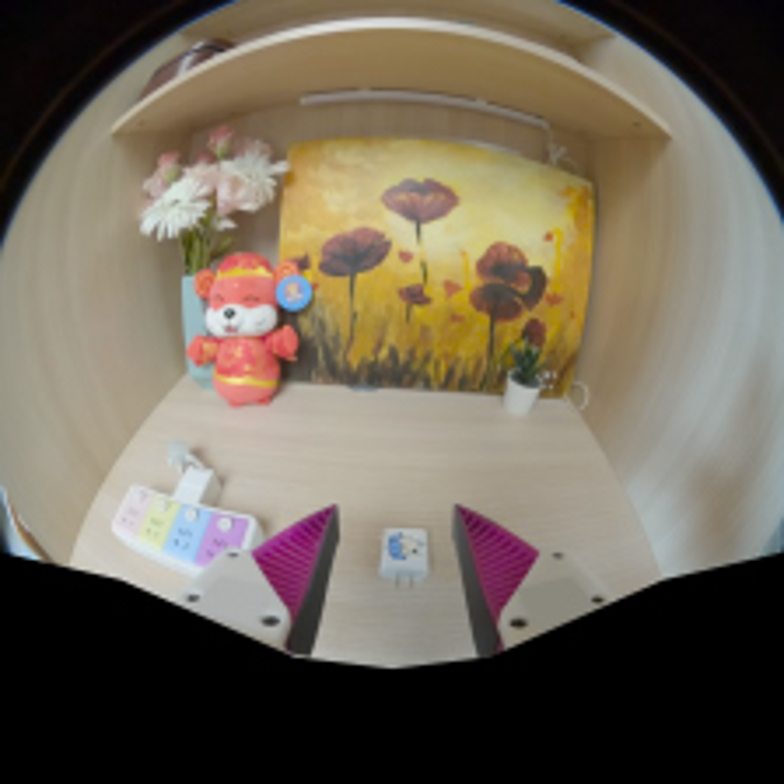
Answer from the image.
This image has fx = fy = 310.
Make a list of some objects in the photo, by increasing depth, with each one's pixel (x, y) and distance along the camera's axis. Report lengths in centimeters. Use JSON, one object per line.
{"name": "colorful power strip", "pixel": [183, 537], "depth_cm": 23.4}
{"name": "white charger", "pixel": [404, 551], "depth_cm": 26.8}
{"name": "white plug", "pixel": [197, 484], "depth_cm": 29.9}
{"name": "pink flower", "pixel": [208, 176], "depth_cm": 30.1}
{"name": "white flower", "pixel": [183, 204], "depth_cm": 30.2}
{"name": "pink flower", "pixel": [232, 194], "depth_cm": 33.9}
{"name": "blue vase", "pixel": [194, 306], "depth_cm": 42.9}
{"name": "red plush toy", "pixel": [246, 348], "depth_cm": 43.9}
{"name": "poppy flower painting", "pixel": [425, 260], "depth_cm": 45.6}
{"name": "small potted plant", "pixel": [523, 358], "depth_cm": 47.8}

